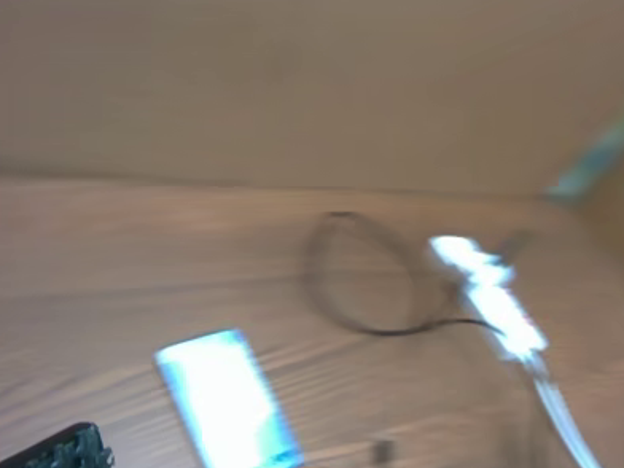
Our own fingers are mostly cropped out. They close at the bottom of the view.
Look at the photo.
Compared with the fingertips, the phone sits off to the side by 10.3 cm to the left.
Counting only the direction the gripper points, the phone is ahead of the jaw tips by 28.9 cm.
